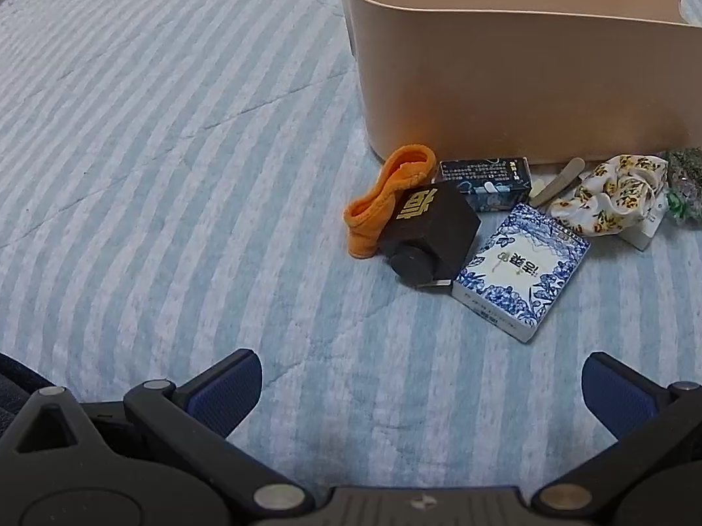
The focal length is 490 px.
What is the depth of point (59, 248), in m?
0.243
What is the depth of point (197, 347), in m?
0.222
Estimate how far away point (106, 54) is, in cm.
35.7
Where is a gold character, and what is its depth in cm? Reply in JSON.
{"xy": [430, 230], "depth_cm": 23.1}
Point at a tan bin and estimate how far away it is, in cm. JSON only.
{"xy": [554, 60], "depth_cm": 22.8}
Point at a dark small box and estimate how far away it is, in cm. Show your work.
Position in the image: (485, 182)
Endpoints: (484, 159), (487, 212)
Size in pixels = sqrt((487 - 484)^2 + (212 - 159)^2) = 53 px
Physical size: about 2.9 cm
Depth = focal length * physical size / size in pixels = 490 * 2.9 / 53 = 26.8 cm
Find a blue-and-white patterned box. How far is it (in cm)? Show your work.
Position in the image: (521, 282)
Endpoints: (483, 245), (560, 296)
Size in pixels = sqrt((560 - 483)^2 + (296 - 245)^2) = 92 px
Physical size: about 4.6 cm
Depth = focal length * physical size / size in pixels = 490 * 4.6 / 92 = 24.5 cm
